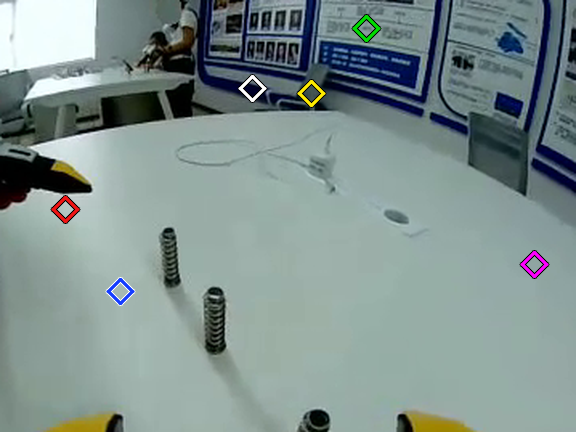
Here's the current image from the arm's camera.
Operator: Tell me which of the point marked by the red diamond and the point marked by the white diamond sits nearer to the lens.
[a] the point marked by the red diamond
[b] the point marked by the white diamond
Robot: a
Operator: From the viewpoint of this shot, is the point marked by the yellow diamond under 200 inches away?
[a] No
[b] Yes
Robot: b
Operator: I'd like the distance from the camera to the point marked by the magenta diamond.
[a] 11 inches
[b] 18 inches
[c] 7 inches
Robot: b
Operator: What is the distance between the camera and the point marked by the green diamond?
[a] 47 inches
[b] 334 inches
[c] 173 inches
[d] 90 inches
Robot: d
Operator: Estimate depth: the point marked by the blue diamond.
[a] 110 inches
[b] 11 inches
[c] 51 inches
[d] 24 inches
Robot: b
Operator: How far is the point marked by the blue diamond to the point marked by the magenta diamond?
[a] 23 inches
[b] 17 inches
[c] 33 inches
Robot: a
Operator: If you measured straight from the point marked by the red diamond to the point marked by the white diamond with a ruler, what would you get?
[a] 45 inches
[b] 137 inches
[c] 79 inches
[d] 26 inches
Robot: b
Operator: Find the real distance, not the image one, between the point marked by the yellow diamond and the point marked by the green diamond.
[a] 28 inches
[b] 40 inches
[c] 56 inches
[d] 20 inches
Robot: a
